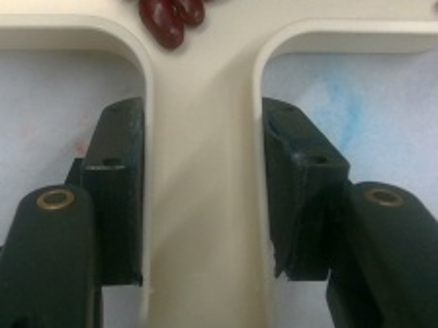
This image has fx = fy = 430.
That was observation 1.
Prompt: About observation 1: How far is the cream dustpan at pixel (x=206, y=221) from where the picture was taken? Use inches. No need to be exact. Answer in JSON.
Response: {"value_in": 4}

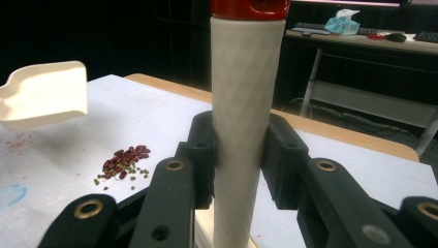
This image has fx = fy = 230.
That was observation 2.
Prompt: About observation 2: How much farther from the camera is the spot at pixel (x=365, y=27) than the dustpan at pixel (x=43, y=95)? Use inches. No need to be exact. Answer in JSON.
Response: {"value_in": 50}

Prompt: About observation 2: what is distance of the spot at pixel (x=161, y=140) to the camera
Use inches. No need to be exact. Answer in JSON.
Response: {"value_in": 16}

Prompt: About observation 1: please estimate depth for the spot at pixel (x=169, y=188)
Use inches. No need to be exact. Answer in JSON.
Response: {"value_in": 4}

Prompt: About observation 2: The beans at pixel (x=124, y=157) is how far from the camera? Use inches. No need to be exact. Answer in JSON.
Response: {"value_in": 14}

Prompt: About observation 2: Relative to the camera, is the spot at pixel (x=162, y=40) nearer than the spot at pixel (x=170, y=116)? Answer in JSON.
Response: {"value": false}

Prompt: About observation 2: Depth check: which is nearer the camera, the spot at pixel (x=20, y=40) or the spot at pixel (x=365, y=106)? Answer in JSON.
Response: {"value": "spot at pixel (x=20, y=40)"}

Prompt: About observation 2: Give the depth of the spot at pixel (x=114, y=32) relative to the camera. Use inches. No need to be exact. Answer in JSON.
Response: {"value_in": 55}

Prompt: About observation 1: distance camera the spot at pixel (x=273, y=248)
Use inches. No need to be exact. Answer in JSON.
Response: {"value_in": 4}

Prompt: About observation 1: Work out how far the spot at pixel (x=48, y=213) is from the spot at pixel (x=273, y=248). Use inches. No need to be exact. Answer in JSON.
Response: {"value_in": 2}

